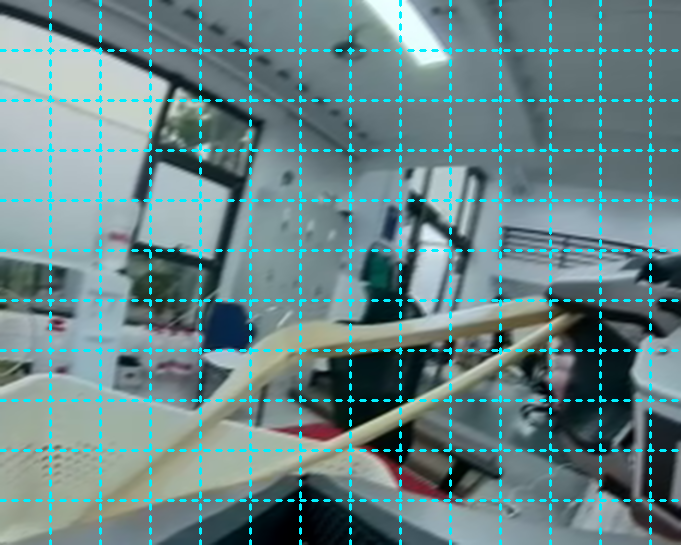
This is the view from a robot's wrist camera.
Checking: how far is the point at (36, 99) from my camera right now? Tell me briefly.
It's 1.75 meters away.
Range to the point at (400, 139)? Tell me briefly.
Estimated at 3.59 meters.
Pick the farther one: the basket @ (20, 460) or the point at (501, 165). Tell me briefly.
The point at (501, 165) is further away.
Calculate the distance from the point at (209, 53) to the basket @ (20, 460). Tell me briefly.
About 3.00 meters apart.
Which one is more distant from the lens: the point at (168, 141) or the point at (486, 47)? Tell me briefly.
The point at (168, 141), it's more distant.
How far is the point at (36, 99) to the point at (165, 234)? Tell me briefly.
It's about 1.51 meters.
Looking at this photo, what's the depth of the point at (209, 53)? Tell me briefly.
2.35 meters from the camera.
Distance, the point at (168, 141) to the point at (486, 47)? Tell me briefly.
It comes to 2.49 meters.
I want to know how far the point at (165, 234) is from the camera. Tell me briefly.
Depth: 2.70 meters.
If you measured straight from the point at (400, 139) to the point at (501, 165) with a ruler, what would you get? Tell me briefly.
~1.15 meters
